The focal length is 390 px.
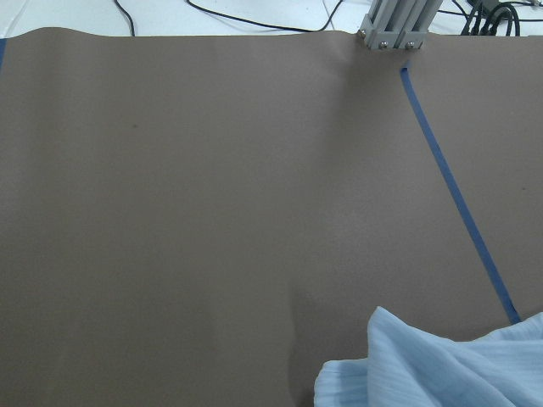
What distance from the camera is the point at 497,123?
414 millimetres

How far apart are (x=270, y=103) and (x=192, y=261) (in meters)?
0.175

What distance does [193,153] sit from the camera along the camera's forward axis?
0.342m

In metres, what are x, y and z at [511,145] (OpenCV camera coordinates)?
(0.243, -0.062, 0.401)

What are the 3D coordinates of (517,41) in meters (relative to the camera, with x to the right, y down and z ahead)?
(0.306, -0.206, 0.490)

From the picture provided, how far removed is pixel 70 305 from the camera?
0.268 meters

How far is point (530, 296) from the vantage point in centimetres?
32.0

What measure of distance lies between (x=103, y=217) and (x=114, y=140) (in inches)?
2.90

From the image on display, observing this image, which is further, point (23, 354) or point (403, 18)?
point (403, 18)

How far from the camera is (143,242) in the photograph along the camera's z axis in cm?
29.7

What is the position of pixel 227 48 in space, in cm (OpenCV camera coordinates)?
(-4.6, -16.3, 40.9)

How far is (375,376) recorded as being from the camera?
9.11 inches

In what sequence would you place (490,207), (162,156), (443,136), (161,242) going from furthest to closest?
(443,136)
(490,207)
(162,156)
(161,242)

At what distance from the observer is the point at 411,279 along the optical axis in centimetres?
31.3

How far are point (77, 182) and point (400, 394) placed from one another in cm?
27.5

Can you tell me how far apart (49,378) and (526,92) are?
1.727 ft

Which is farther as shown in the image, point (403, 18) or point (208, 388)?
point (403, 18)

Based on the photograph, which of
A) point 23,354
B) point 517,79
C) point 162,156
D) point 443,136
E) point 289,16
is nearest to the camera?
point 23,354

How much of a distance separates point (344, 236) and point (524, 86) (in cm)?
30.9

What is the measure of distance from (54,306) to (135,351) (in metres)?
0.064

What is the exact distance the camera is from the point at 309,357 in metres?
0.274

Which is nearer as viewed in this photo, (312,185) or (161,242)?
(161,242)

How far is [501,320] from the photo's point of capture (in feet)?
1.006
